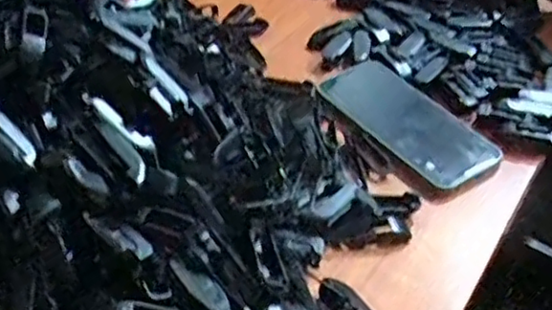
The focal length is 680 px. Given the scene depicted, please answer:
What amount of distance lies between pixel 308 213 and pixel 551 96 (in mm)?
281

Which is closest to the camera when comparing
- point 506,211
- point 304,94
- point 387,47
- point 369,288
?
point 369,288

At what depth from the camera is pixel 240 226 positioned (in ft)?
1.423

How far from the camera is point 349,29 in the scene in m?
0.679

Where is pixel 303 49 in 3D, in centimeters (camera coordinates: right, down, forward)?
(2.8, -10.6, 68.0)

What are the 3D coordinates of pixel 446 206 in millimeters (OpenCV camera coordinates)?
(129, 39, 509)

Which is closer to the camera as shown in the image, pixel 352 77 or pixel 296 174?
pixel 296 174

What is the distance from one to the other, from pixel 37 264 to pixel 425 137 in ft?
1.068

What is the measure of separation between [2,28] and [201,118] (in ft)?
0.452

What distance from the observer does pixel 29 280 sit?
376mm

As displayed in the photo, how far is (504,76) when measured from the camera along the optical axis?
0.630 m

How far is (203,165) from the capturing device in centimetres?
44.5

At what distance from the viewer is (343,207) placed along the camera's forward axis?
490 millimetres

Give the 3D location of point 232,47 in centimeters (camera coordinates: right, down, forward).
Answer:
(-4.1, -10.2, 64.6)

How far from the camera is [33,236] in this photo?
386mm

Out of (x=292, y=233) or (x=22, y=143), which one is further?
(x=292, y=233)

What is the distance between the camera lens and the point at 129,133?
426mm

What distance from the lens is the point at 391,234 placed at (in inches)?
19.17

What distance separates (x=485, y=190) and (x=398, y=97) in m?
0.128

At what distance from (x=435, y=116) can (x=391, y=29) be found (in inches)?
5.49

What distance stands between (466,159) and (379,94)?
109 millimetres

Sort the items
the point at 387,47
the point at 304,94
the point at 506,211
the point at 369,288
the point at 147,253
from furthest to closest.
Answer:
the point at 387,47 → the point at 304,94 → the point at 506,211 → the point at 369,288 → the point at 147,253

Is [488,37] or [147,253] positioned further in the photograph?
[488,37]
